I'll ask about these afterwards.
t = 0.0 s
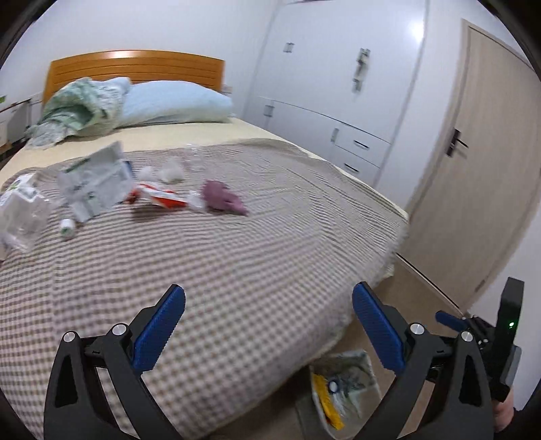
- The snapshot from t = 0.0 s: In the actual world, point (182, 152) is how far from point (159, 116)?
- Straight line: 58.8 centimetres.
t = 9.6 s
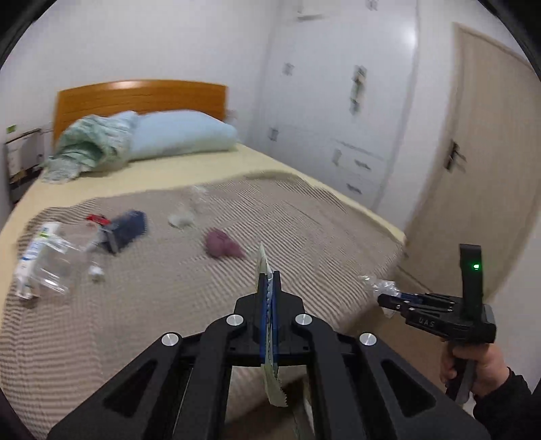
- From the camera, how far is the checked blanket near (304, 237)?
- It's about 67.6 centimetres away.
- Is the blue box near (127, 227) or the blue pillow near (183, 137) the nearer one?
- The blue box is in front.
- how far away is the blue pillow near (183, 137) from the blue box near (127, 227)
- Estimated: 98.5 centimetres.
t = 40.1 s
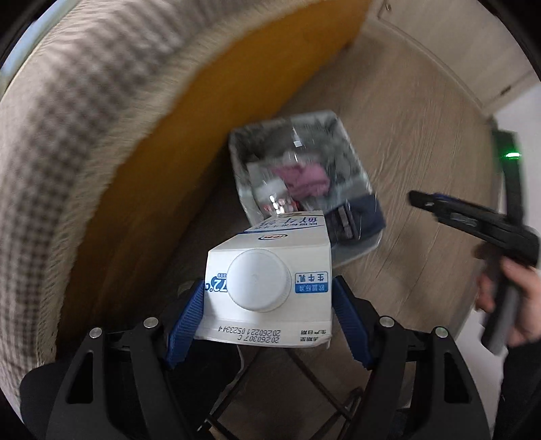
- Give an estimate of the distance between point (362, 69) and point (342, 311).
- Around 79.1 centimetres.
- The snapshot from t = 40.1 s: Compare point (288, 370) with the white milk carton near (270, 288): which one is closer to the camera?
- The white milk carton near (270, 288) is nearer.
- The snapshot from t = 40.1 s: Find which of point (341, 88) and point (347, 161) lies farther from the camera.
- Point (341, 88) is further.
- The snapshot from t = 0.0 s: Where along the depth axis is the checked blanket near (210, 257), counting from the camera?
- I'd say 30.9 centimetres.
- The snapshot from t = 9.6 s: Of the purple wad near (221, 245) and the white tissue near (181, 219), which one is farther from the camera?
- It's the white tissue.
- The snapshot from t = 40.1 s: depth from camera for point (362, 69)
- 51.9 centimetres.
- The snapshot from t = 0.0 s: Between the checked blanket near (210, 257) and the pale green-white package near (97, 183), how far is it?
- 26.7 centimetres
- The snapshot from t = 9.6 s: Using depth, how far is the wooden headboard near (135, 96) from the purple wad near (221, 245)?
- 171.6 centimetres or so.
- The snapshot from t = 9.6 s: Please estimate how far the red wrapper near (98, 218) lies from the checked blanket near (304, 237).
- Straight line: 66.5 centimetres.
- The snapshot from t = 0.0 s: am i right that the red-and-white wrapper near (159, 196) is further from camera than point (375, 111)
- No
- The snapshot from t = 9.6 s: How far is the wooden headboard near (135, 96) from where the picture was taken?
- Depth: 124.4 centimetres.
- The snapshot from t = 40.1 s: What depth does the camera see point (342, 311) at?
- Roughly 9.3 centimetres.
